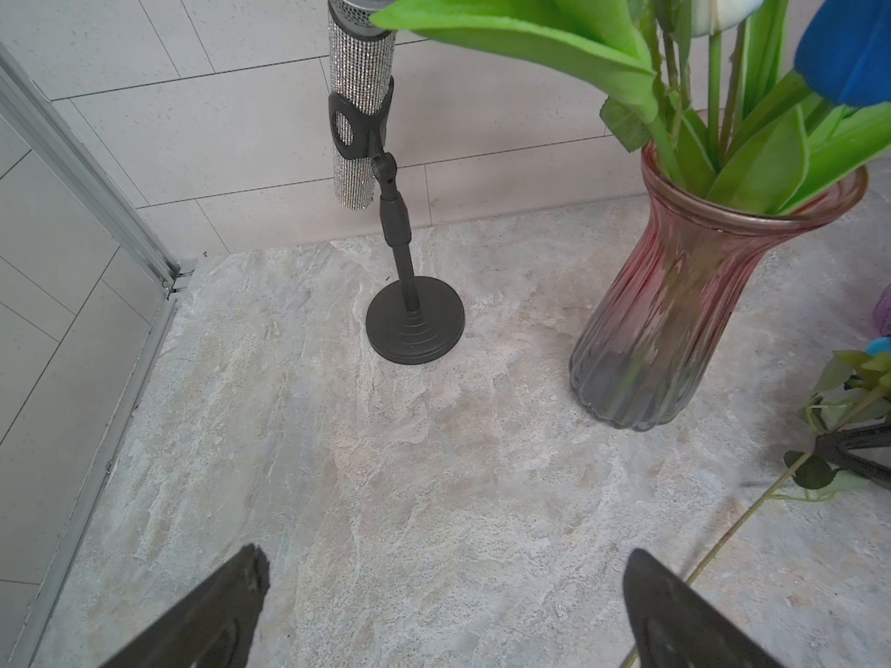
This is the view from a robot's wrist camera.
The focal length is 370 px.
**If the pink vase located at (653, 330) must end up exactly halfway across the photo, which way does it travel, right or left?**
left

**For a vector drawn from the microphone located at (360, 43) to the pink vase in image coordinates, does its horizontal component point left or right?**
right

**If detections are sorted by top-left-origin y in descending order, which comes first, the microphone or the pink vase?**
the pink vase

